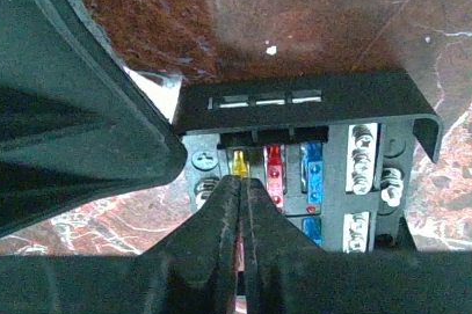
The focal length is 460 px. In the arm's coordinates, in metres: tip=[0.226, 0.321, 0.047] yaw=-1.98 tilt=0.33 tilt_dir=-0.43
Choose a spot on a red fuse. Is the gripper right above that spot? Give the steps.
Red fuse: at (276, 168)
Where the gripper would land: (227, 165)
Error right in the image ≈ 0.017 m
Error up in the image ≈ 0.002 m
Image right, in the arm's axes = (cos(yaw), sin(yaw)) = (cos(-1.98), sin(-1.98)) = (-0.398, -0.917)
Image up, in the arm's axes = (-sin(yaw), cos(yaw)) = (0.917, -0.398)
Move = error right * image right + error up * image up = 0.017 * (-0.398, -0.917) + 0.002 * (0.917, -0.398) = (-0.005, -0.016) m
New position = tip + move = (0.226, 0.321) + (-0.005, -0.016) = (0.221, 0.305) m
Length of the move = sqrt((-0.005)^2 + (-0.016)^2) = 0.017 m
Lined up (within 0.02 m)? 0.017 < 0.02, so yes
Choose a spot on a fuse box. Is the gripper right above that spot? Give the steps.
Fuse box: at (329, 141)
Where the gripper would land: (227, 165)
Error right in the image ≈ 0.034 m
Error up in the image ≈ 0.012 m
Image right, in the arm's axes = (cos(yaw), sin(yaw)) = (cos(-1.98), sin(-1.98)) = (-0.398, -0.917)
Image up, in the arm's axes = (-sin(yaw), cos(yaw)) = (0.917, -0.398)
Move = error right * image right + error up * image up = 0.034 * (-0.398, -0.917) + 0.012 * (0.917, -0.398) = (-0.003, -0.036) m
New position = tip + move = (0.226, 0.321) + (-0.003, -0.036) = (0.223, 0.285) m
Length of the move = sqrt((-0.003)^2 + (-0.036)^2) = 0.036 m
Lined up (within 0.02 m)? 0.036 >= 0.02, so no
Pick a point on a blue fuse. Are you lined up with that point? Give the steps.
Blue fuse: at (312, 224)
Where the gripper would land: (227, 165)
Error right in the image ≈ 0.032 m
Error up in the image ≈ -0.028 m
Image right, in the arm's axes = (cos(yaw), sin(yaw)) = (cos(-1.98), sin(-1.98)) = (-0.398, -0.917)
Image up, in the arm's axes = (-sin(yaw), cos(yaw)) = (0.917, -0.398)
Move = error right * image right + error up * image up = 0.032 * (-0.398, -0.917) + (-0.028) * (0.917, -0.398) = (-0.038, -0.018) m
New position = tip + move = (0.226, 0.321) + (-0.038, -0.018) = (0.188, 0.303) m
Length of the move = sqrt((-0.038)^2 + (-0.018)^2) = 0.042 m
Lined up (within 0.02 m)? 0.042 >= 0.02, so no
